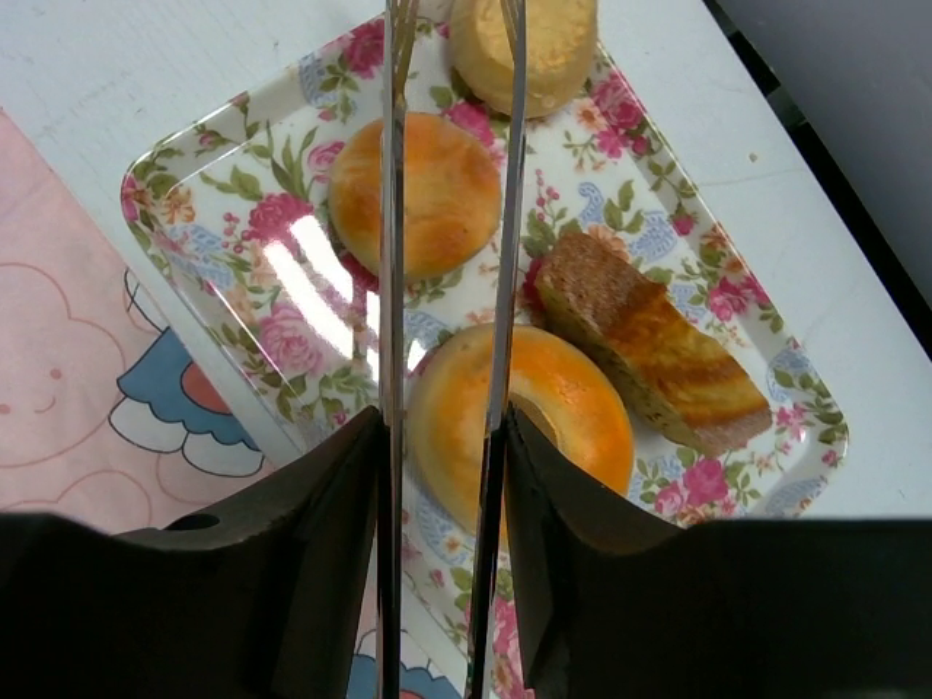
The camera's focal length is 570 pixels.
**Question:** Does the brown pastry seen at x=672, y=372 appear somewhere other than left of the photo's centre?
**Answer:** yes

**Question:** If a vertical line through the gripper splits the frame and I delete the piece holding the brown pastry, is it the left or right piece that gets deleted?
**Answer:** right

